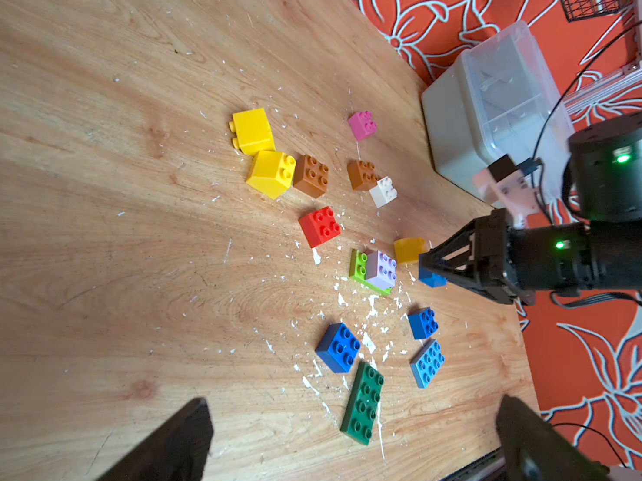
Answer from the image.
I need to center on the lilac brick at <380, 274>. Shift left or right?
right
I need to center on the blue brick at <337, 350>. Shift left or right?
left
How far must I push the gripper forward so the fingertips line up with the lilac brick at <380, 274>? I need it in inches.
8.8 in
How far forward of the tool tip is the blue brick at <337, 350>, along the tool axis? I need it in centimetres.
13.7 cm
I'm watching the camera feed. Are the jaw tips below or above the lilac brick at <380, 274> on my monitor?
below
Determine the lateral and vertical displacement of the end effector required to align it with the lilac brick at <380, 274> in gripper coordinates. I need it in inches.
1.3 in right / 3.6 in down
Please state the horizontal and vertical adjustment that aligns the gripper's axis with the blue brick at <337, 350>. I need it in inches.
0.5 in left / 4.5 in down
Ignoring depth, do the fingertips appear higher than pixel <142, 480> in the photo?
yes
